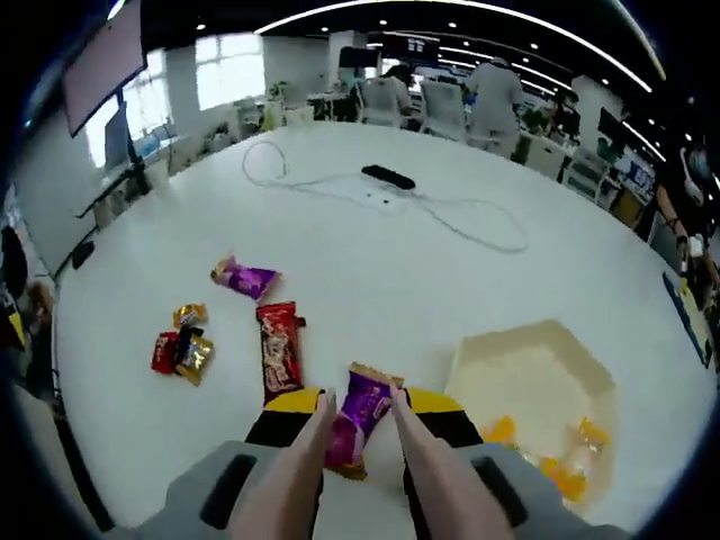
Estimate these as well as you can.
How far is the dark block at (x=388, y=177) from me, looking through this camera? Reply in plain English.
Maybe 398 millimeters.
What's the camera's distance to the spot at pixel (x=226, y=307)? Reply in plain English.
216 millimeters or so.
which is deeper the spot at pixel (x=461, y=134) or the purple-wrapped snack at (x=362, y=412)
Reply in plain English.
Looks like the spot at pixel (x=461, y=134).
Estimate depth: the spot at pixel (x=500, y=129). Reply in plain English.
1497 millimeters, roughly.
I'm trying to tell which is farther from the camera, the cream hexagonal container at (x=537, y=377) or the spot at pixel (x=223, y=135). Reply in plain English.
The spot at pixel (x=223, y=135) is deeper.
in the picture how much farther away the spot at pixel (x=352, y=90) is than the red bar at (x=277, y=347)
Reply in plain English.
2870 millimeters more distance.
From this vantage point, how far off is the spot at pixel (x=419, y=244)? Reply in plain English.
About 288 millimeters.
